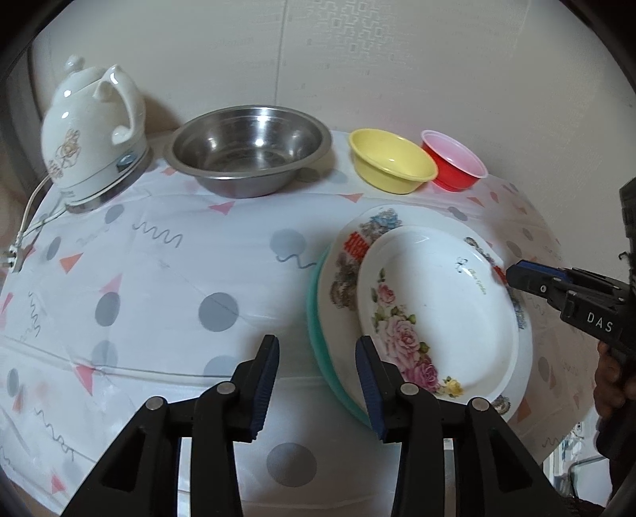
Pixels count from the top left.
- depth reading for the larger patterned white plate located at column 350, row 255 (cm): 16.6
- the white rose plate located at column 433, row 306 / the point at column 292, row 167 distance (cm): 16.3
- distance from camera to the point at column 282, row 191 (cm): 23.6
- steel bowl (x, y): column 249, row 149
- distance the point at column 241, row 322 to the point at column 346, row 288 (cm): 7.6
